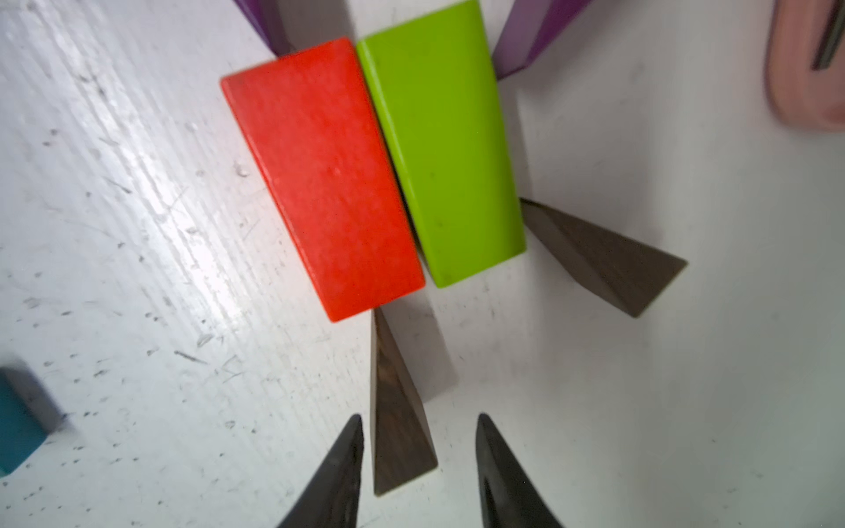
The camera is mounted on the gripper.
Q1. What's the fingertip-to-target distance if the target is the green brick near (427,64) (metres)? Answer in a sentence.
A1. The separation between the fingertips and the green brick near (427,64) measures 0.096m.

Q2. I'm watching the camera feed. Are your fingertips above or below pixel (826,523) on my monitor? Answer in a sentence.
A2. In the image, the fingertips are above pixel (826,523).

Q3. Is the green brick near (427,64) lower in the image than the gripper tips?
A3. No.

